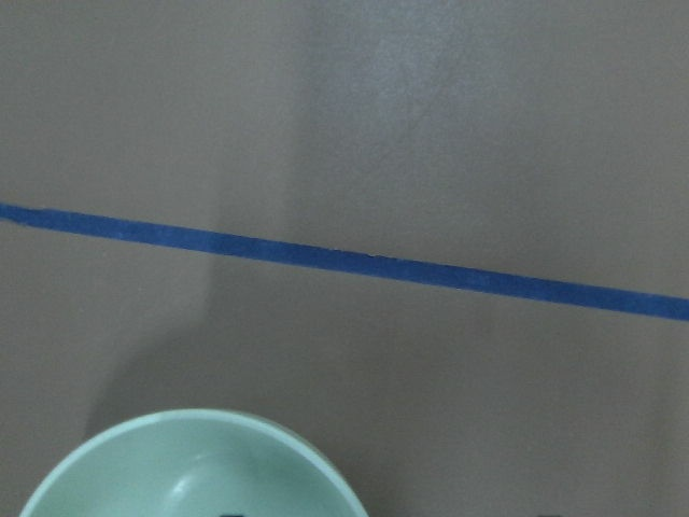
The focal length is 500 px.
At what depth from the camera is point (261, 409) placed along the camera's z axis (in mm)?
222

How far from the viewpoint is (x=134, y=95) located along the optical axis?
23.5 cm

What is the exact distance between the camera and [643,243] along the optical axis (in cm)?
22.3

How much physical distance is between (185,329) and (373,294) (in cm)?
8.6

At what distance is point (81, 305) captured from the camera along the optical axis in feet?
0.748

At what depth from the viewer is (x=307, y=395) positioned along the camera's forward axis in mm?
222

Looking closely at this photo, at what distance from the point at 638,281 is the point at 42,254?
27.2cm

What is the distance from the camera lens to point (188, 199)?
0.231 meters

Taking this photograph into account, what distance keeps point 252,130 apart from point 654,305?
7.79 inches

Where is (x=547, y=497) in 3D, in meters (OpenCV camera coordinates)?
(0.088, 0.104, 0.216)

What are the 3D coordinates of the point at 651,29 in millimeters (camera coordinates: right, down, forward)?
(143, -106, 231)

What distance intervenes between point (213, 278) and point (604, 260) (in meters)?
0.177

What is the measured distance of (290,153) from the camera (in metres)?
0.231

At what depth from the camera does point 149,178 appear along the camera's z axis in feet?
0.761

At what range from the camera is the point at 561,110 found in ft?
0.751

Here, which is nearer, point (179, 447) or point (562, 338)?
point (179, 447)

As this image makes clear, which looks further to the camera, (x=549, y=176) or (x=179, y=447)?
(x=549, y=176)

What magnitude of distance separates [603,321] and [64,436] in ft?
0.810

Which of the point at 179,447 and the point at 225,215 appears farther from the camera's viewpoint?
the point at 225,215

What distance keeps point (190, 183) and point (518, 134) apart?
0.503ft

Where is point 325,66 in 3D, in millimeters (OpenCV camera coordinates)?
(-9, -90, 234)
